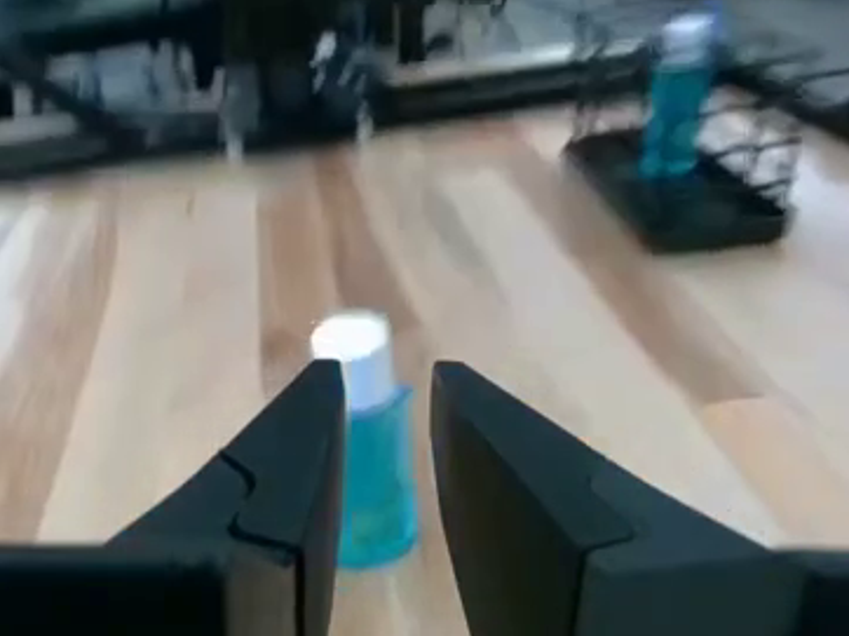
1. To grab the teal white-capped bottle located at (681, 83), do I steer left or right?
right
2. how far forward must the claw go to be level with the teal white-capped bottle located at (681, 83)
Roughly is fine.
around 14 inches
